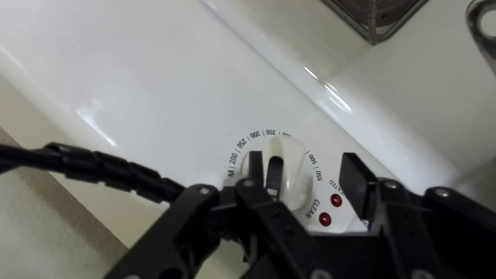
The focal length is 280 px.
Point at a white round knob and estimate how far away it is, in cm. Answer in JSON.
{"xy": [283, 146], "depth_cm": 20.3}
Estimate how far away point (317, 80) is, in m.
0.356
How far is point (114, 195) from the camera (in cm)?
17.4
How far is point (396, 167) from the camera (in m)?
0.347
